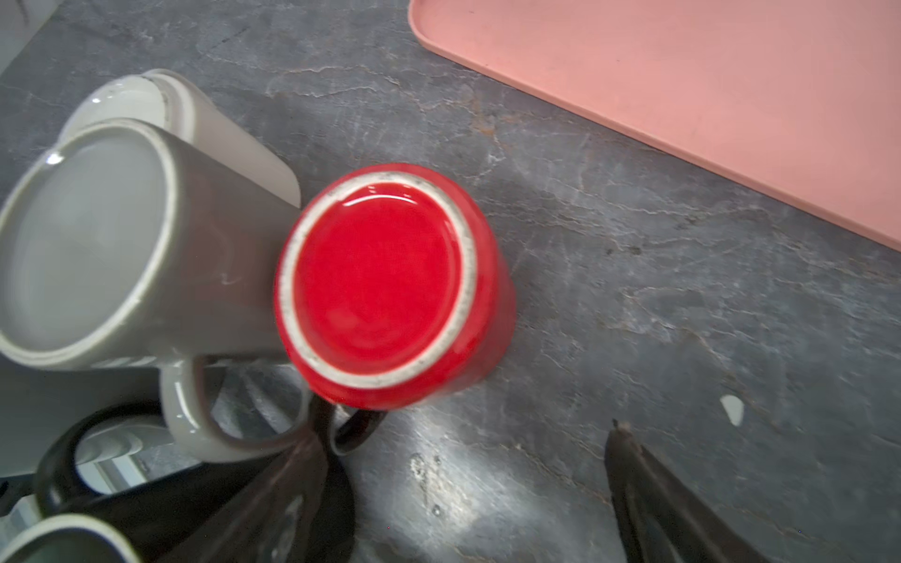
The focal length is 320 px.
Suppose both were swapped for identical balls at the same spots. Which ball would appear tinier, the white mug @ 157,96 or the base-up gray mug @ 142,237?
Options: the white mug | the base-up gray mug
the white mug
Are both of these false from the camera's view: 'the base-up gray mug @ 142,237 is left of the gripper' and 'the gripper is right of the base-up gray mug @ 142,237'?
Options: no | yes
no
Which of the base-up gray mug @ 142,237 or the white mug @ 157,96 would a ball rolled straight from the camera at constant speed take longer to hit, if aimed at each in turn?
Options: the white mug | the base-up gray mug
the white mug
